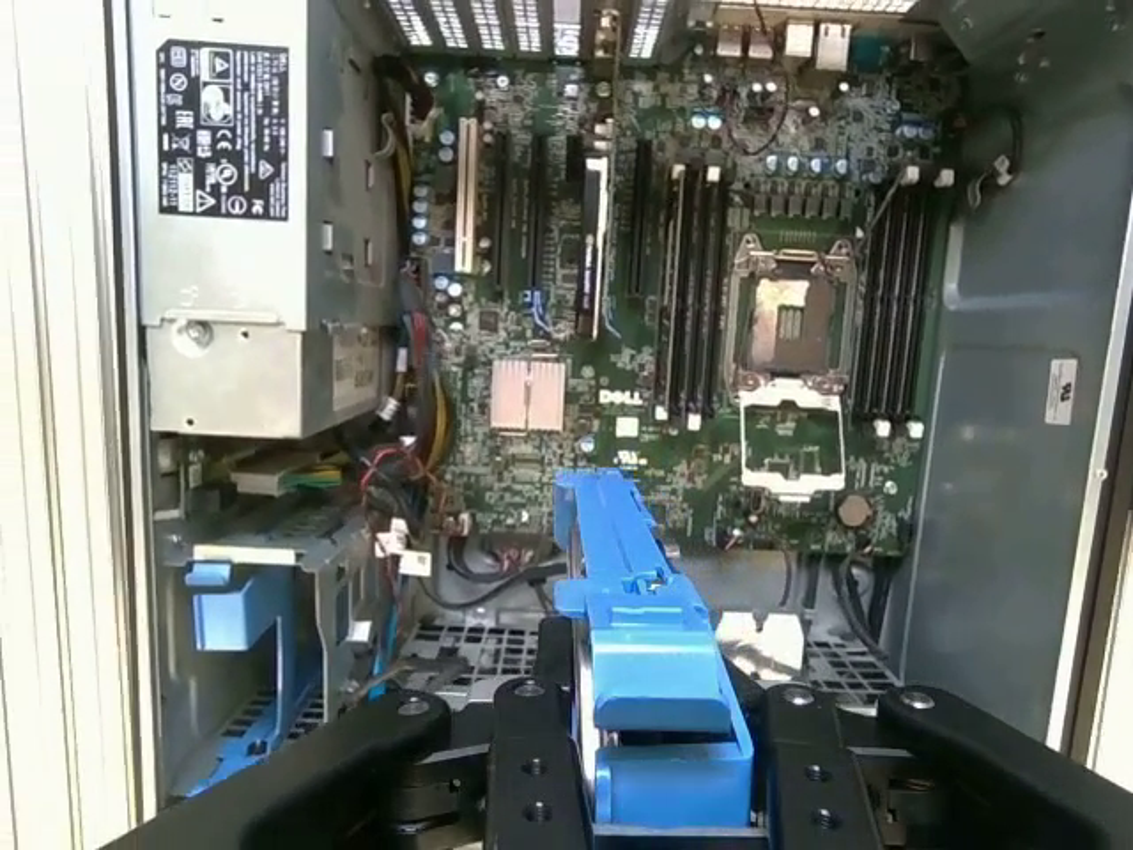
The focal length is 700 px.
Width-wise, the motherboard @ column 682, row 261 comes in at 315 mm.
